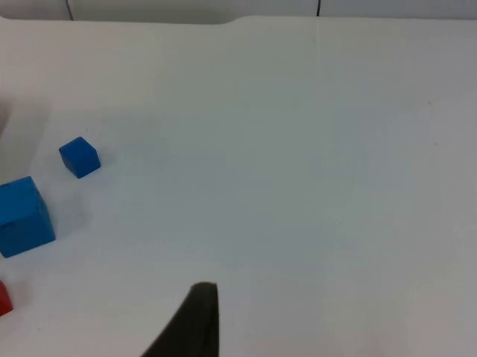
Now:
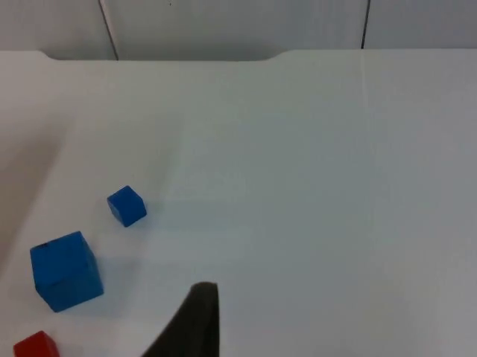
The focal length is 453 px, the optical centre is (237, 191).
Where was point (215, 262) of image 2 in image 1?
[169, 211]
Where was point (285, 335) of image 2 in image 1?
[235, 276]
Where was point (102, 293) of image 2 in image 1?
[53, 240]
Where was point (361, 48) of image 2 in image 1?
[317, 16]
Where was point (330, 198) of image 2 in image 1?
[283, 153]
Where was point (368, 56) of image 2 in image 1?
[324, 23]
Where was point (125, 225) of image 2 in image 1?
[78, 176]
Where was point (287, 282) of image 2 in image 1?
[239, 229]
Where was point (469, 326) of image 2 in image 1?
[408, 266]
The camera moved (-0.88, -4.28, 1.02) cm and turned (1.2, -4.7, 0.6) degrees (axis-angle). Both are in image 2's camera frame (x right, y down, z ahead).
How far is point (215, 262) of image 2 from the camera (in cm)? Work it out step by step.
Match in image 1: (169, 211)
Lens distortion: small
Corrected for the turn = (169, 211) rotated by (-1.2, 4.7, -0.6) degrees = (207, 221)
Shift in y = 221 - 262 = -41 px
Pixels from centre = 221 - 191 = 30 px
Depth = (focal length × move down - pixels from centre × move ahead) / shift = (453 × (-4.28) - 30 × 1.02) / (-41) = (-1938.84 - 30.6) / (-41) = -1969.44 / (-41) = 48.0 cm
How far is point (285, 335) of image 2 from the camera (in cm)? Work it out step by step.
Match in image 1: (235, 276)
Lens distortion: small
Corrected for the turn = (235, 276) rotated by (-1.2, 4.7, -0.6) degrees = (273, 286)
Shift in y = 286 - 335 = -49 px
Pixels from centre = 286 - 191 = 95 px
Depth = (focal length × move down - pixels from centre × move ahead) / shift = (453 × (-4.28) - 95 × 1.02) / (-49) = (-1938.84 - 96.9) / (-49) = -2035.74 / (-49) = 41.5 cm
